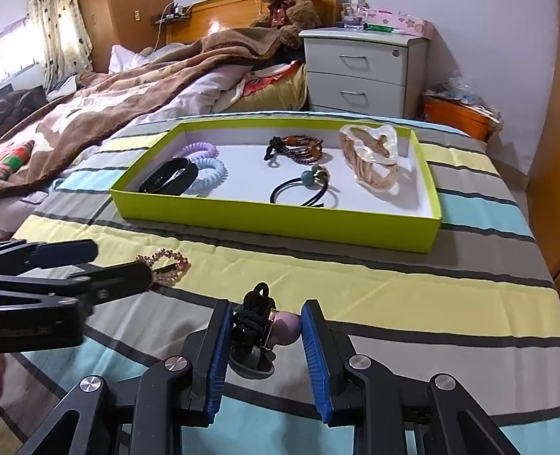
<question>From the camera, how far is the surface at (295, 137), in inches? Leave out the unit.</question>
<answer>12.0</answer>
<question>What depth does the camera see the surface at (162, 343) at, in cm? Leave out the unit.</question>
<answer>15.6</answer>
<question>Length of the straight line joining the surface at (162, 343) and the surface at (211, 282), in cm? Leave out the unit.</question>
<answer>5.4</answer>
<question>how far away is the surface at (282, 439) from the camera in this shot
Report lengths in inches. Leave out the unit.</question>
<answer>4.4</answer>
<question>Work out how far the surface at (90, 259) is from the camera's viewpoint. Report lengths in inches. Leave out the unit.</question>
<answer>7.5</answer>
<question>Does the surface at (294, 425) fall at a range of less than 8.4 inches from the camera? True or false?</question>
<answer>True</answer>
